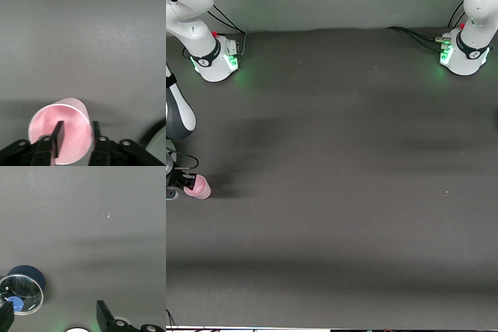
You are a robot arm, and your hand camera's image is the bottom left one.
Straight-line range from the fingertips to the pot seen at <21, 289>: 38.0 centimeters.
